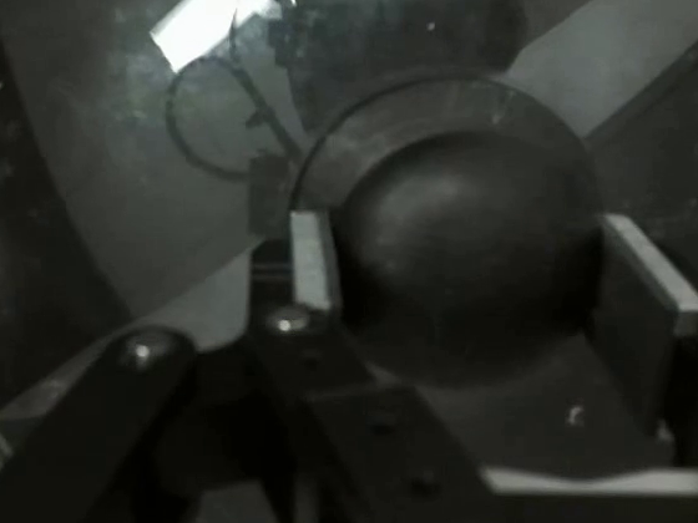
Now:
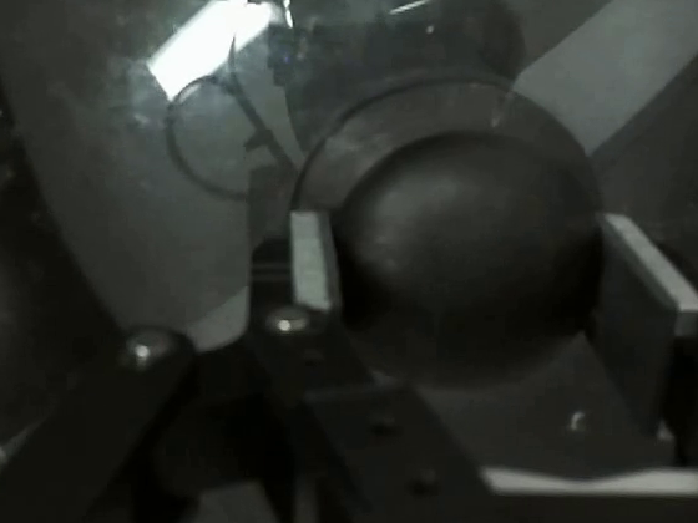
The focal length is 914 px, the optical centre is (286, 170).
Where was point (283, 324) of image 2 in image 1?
on the gripper
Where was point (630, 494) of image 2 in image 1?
on the gripper
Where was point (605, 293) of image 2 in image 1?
on the gripper
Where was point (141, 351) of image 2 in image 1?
on the gripper
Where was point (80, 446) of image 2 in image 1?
on the gripper
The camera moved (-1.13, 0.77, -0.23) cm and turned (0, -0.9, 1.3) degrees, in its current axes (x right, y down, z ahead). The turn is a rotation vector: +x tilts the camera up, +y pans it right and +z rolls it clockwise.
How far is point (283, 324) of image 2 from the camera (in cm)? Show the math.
In image 1: it moves with the camera, so can't triangulate
Depth ≈ 12.6 cm
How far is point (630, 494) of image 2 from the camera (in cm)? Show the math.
In image 1: it moves with the camera, so can't triangulate
Depth ≈ 9.7 cm
